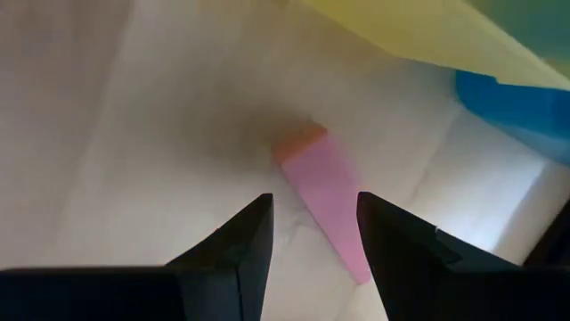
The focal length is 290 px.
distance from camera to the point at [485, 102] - 0.119 m.
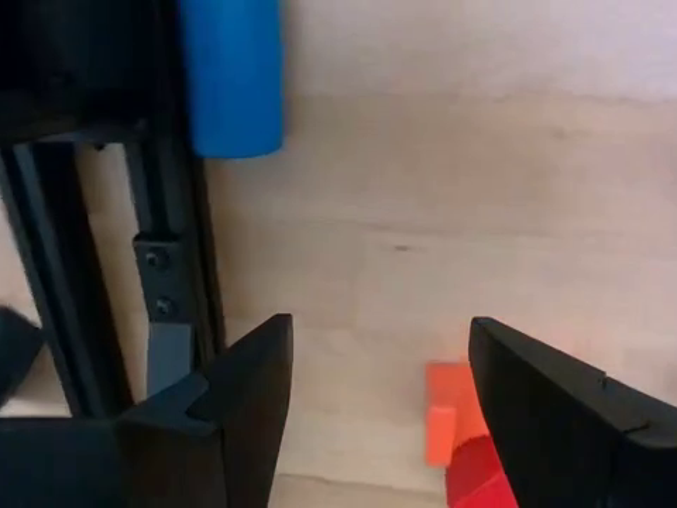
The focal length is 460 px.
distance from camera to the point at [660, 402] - 0.066 m.
